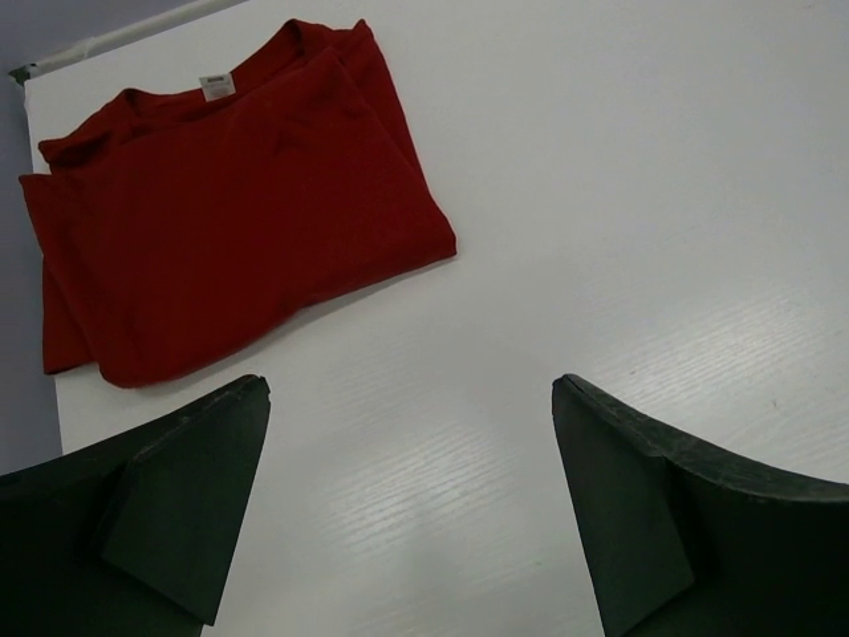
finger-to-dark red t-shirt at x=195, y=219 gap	286 millimetres.
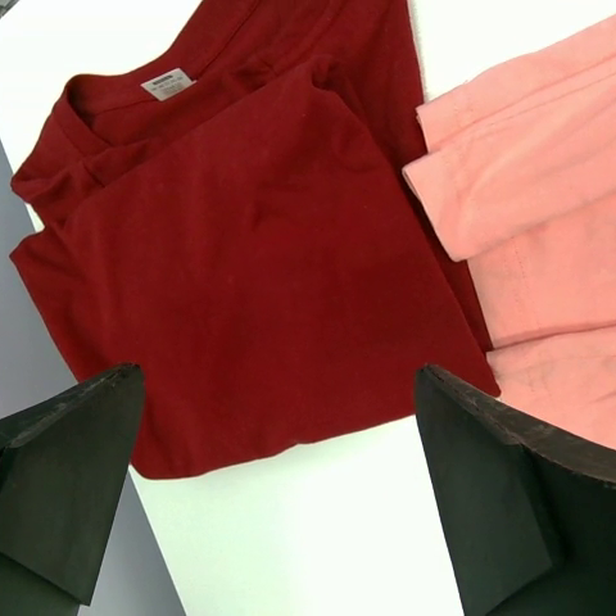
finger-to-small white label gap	217 millimetres.
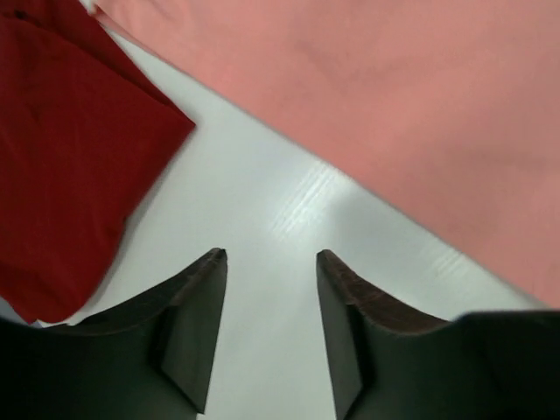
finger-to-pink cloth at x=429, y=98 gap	171 millimetres.
